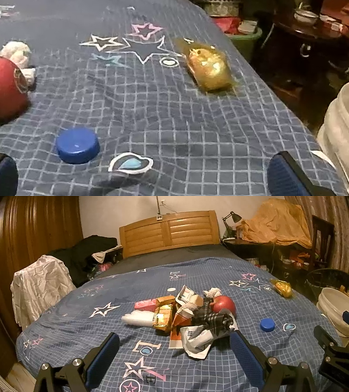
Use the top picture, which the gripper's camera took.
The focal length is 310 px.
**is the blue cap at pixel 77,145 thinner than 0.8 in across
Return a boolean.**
false

